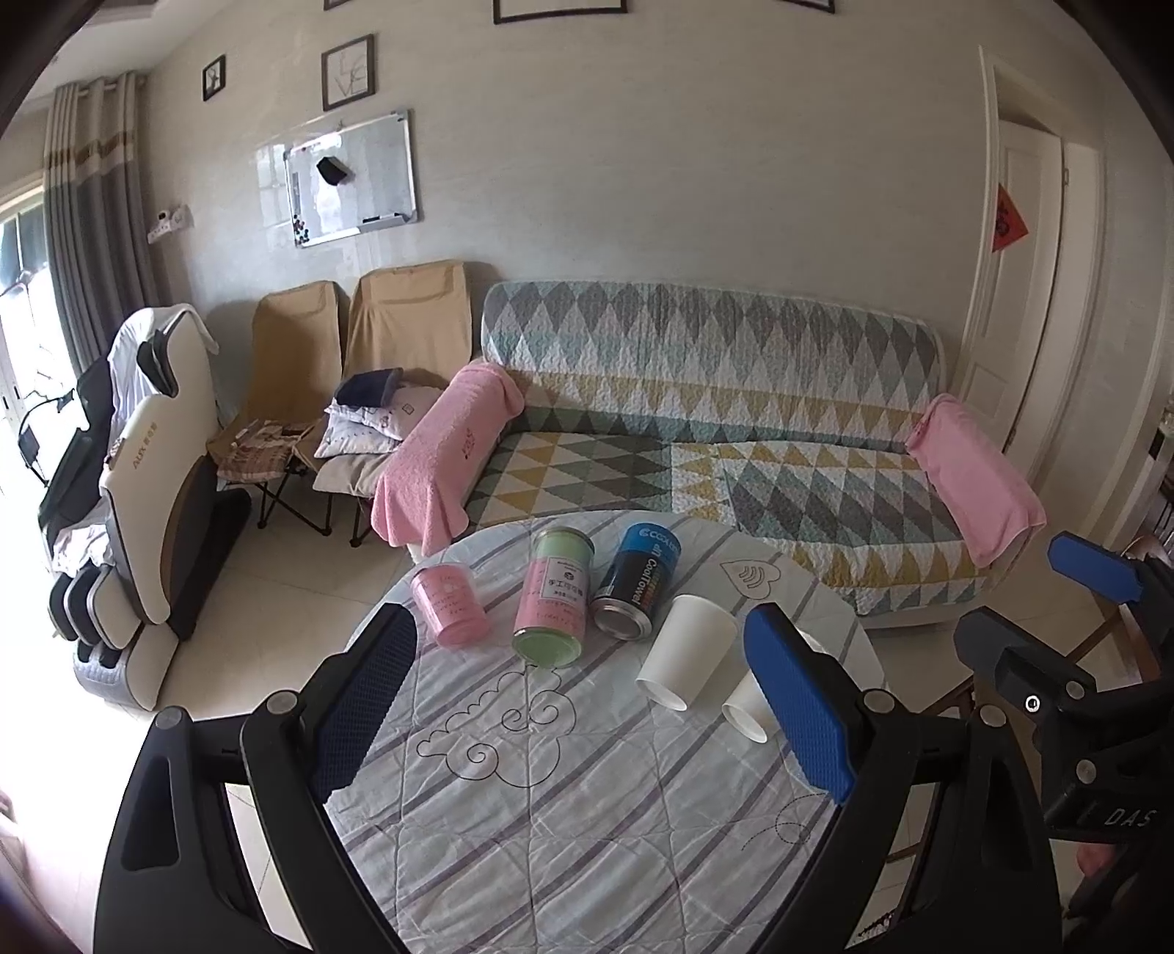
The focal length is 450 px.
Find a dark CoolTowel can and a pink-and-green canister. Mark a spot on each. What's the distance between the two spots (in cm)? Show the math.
Dark CoolTowel can: at (637, 584), depth ≈ 42.2 cm
Pink-and-green canister: at (556, 599), depth ≈ 40.6 cm
Gap in the image plane ≈ 7.7 cm
Depth gap = 42.2 − 40.6 = 1.6 cm
Straight-line distance = √(gap in the image plane² + depth gap²) = √(7.7² + 1.6²) = 7.9 cm
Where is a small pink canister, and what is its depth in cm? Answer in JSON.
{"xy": [450, 606], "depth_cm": 40.9}
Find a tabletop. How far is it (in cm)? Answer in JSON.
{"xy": [558, 823], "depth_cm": 28.8}
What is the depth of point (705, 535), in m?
0.549
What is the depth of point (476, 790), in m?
0.309
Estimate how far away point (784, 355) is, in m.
1.273
